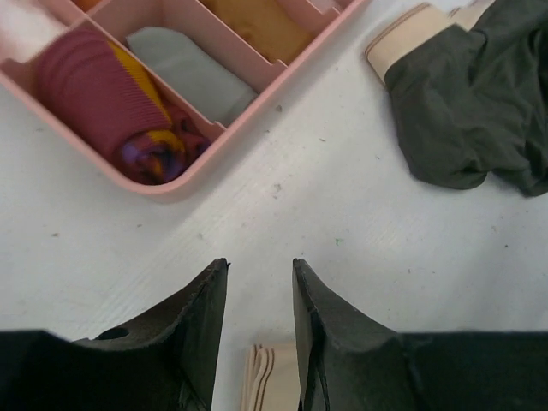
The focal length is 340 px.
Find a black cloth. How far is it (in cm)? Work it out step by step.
Pixel: (468, 90)
Edges: (466, 31), (466, 188)
Size in pixels = 188 - 31 = 157 px
Real size ≈ 13.9 cm
Distance = focal length * real size / size in pixels = 340 * 13.9 / 157 = 30.1 cm
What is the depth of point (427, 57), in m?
0.28
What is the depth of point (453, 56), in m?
0.29
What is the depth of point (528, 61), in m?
0.34
